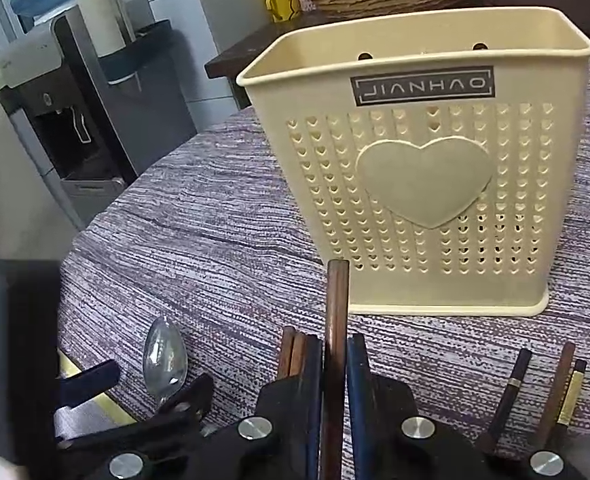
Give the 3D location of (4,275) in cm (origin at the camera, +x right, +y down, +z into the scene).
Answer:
(-9.3, 1.1, 10.9)

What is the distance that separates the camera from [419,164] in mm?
164

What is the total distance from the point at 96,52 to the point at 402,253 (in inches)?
33.04

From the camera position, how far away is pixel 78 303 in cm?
34.1

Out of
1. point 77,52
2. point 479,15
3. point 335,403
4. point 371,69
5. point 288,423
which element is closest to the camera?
point 288,423

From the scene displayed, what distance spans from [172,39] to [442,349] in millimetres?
914

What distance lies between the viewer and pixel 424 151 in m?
0.159

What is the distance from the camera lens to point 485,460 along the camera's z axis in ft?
0.229

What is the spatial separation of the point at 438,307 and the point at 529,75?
147mm

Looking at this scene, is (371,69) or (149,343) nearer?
(371,69)

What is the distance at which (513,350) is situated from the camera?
0.651ft

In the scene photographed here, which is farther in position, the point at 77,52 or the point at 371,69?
the point at 77,52

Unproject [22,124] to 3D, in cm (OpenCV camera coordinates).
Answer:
(-75.4, -31.2, 93.7)

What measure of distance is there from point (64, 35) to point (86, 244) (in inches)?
22.63

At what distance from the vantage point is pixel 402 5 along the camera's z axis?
25.32 inches

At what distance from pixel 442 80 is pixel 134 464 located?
0.147m

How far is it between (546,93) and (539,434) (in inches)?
5.98

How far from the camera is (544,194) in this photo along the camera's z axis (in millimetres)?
156

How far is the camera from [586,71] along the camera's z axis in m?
0.113

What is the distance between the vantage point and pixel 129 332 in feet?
0.984

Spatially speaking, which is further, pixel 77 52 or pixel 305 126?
pixel 77 52

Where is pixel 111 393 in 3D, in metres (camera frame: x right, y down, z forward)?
(-0.132, 0.107, 0.260)

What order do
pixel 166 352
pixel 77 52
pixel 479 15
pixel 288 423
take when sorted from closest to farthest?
pixel 288 423, pixel 479 15, pixel 166 352, pixel 77 52
